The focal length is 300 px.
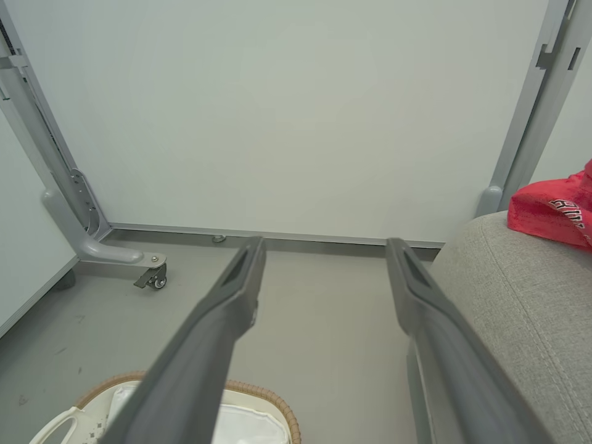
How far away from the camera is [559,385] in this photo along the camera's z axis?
0.20 meters

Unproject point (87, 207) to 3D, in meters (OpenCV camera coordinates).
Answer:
(-0.545, -0.038, 0.816)

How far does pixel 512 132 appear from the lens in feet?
1.79

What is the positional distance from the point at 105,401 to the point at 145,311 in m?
0.31

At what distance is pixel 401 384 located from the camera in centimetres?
52.5

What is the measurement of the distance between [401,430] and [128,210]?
0.79 metres

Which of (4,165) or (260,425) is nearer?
(260,425)

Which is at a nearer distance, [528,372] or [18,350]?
[528,372]

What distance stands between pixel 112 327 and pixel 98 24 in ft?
1.98

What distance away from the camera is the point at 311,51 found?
530 millimetres

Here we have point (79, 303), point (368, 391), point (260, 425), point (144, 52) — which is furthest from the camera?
point (79, 303)

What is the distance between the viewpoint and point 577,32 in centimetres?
44.1

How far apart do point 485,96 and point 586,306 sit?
16.71 inches

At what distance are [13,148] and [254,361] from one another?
0.61 metres

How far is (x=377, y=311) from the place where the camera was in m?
0.66

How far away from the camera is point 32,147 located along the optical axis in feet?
2.02

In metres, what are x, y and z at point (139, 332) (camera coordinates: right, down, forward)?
(-0.332, 0.234, 0.656)

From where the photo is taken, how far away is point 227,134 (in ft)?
2.12

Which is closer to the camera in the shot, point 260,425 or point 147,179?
point 260,425

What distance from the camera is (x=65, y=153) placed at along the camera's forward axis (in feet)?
2.40

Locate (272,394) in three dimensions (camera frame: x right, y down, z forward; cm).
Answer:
(-2.9, 21.9, 38.4)

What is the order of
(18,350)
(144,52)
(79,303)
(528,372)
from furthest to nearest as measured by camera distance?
(79,303) → (18,350) → (144,52) → (528,372)

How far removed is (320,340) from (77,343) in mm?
506
